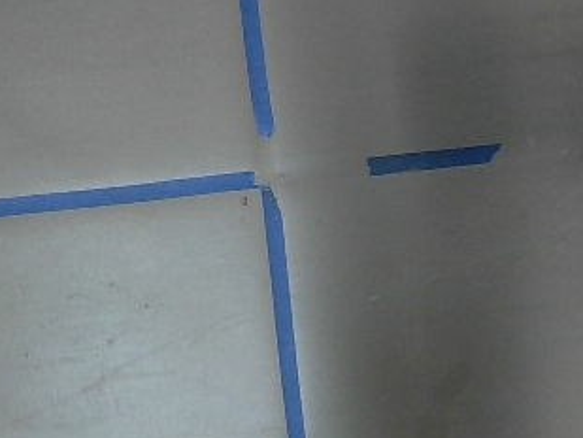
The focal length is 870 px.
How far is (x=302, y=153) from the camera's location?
0.49 m

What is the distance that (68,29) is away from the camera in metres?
0.49

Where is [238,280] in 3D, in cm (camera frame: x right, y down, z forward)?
(-3.0, 3.5, 49.4)

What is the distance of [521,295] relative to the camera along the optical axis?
490 mm

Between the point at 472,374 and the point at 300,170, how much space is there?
0.15 metres

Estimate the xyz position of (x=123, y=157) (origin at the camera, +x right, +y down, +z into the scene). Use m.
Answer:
(-0.094, -0.034, 0.490)

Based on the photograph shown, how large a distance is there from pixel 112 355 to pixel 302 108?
0.18m

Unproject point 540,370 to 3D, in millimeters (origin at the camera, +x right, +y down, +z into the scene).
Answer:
(141, 86, 493)

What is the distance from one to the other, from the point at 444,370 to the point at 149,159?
20.5 centimetres

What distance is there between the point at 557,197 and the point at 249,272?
17.7 cm

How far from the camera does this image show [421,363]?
494 millimetres

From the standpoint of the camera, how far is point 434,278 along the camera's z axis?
0.49 metres

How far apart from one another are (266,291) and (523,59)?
0.626 feet

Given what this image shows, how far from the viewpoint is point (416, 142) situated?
485mm

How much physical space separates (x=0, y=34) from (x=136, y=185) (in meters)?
0.11

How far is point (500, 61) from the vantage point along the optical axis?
1.577 feet

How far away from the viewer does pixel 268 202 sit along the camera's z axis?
490mm

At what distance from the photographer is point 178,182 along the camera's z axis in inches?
19.31
